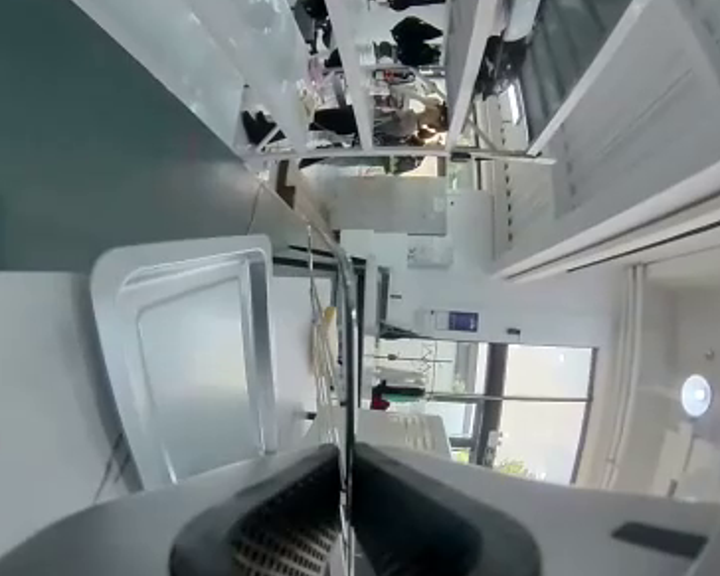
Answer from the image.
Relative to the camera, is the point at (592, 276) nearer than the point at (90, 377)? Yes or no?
no
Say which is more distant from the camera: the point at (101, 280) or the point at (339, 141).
the point at (339, 141)
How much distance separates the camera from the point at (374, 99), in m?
approximately 1.41 metres
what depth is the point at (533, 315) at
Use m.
approximately 4.31 metres
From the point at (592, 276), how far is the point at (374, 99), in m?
approximately 4.64 metres
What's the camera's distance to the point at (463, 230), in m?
approximately 4.47 metres
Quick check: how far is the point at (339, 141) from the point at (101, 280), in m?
approximately 2.19 metres
